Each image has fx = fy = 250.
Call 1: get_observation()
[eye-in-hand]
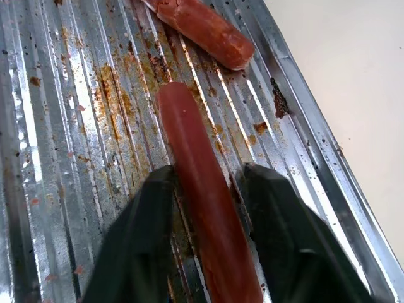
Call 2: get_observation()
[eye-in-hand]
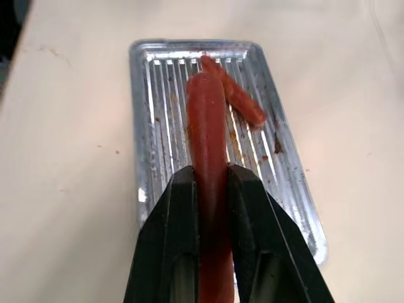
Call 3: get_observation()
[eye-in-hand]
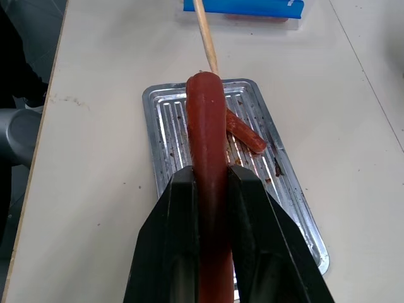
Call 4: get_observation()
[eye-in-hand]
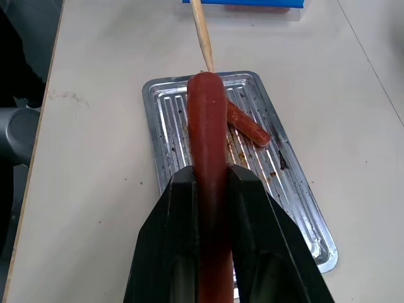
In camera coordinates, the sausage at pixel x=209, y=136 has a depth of 9.2 centimetres.
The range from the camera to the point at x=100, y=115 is 28.0 centimetres.
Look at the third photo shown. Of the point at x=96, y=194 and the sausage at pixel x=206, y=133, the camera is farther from the point at x=96, y=194.
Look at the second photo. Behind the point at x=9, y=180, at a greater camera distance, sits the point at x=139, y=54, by 4.1 centimetres.
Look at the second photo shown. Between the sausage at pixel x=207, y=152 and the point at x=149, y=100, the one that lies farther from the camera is the point at x=149, y=100.
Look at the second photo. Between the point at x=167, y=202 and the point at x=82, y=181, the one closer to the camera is the point at x=167, y=202.
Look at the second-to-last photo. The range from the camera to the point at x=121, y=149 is 27.0 centimetres.
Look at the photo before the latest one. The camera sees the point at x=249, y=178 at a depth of 8.0 centimetres.
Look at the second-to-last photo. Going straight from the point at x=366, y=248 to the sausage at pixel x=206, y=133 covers 22.7 centimetres.
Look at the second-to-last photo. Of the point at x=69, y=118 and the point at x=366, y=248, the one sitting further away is the point at x=69, y=118.
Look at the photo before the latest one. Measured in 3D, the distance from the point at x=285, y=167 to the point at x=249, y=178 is 19.2 centimetres.
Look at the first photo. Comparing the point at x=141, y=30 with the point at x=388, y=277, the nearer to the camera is the point at x=388, y=277.
